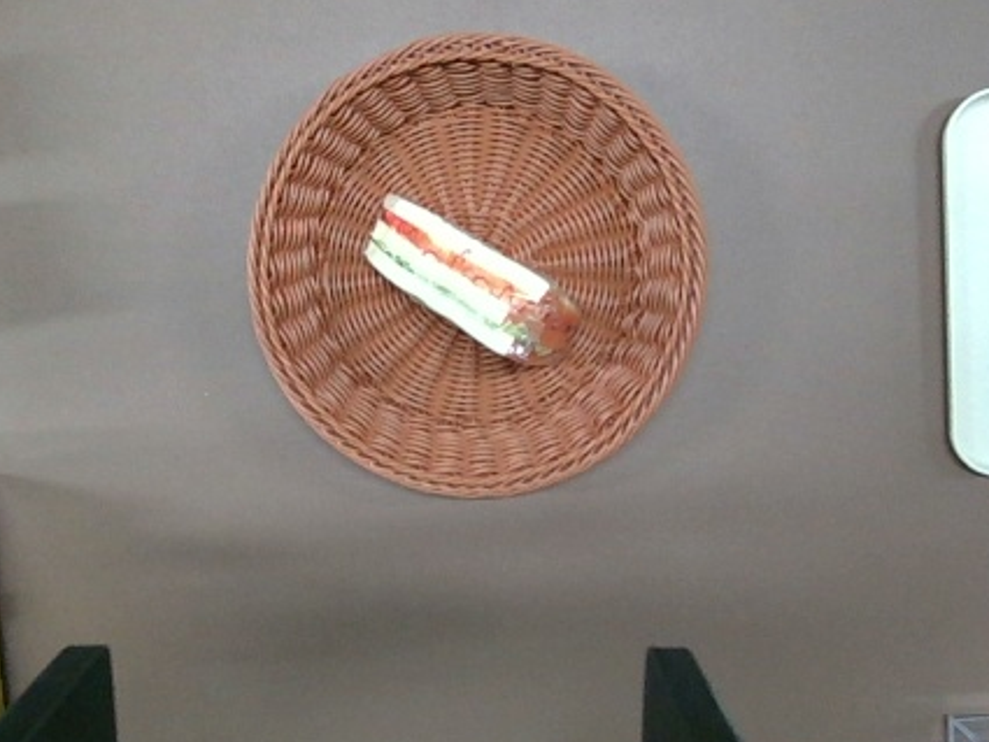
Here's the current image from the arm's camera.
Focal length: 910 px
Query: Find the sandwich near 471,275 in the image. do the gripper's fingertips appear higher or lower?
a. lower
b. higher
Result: a
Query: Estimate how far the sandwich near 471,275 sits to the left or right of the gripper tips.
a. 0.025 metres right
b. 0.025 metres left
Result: a
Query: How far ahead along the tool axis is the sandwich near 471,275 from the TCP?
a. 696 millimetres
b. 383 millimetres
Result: b
